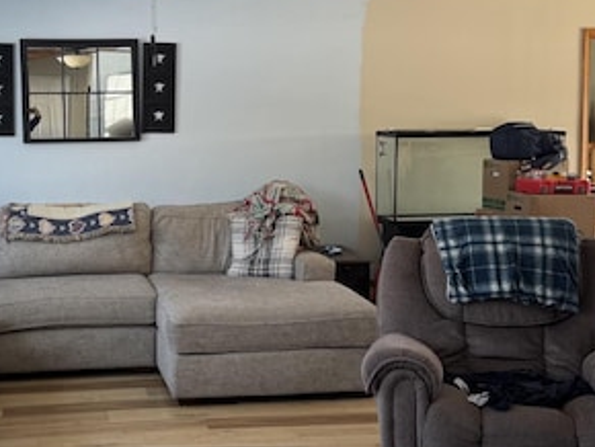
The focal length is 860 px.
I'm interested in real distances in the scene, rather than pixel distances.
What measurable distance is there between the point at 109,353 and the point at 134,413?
2.00 ft

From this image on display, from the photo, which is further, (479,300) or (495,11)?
(495,11)

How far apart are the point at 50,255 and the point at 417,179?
2.64 m

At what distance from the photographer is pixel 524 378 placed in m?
3.18

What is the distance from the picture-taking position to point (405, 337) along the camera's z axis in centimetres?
314

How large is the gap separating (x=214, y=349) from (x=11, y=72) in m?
2.39

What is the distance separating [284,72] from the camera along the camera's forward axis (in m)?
5.84

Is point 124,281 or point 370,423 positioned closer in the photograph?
point 370,423

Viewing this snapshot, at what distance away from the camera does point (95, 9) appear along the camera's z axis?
5.42 m

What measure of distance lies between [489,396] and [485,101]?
12.1ft

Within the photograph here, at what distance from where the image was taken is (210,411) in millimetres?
4196

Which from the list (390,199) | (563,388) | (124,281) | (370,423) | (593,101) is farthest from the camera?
(593,101)

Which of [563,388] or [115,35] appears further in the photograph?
[115,35]

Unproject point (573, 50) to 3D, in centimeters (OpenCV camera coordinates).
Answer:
(193, -123, 636)

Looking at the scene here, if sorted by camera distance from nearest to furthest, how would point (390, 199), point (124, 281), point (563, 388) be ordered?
point (563, 388) → point (124, 281) → point (390, 199)

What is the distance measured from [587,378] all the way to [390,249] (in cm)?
80

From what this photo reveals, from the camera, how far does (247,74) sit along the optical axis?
5.78 meters

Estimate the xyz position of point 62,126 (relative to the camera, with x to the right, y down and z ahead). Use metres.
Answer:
(-1.52, -0.63, 5.43)

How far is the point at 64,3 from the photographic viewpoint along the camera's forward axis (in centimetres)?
536

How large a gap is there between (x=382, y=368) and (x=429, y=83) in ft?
11.9

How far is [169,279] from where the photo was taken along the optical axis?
501 centimetres

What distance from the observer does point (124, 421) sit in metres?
3.99

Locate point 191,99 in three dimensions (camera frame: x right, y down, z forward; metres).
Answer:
(-0.71, -0.83, 5.68)
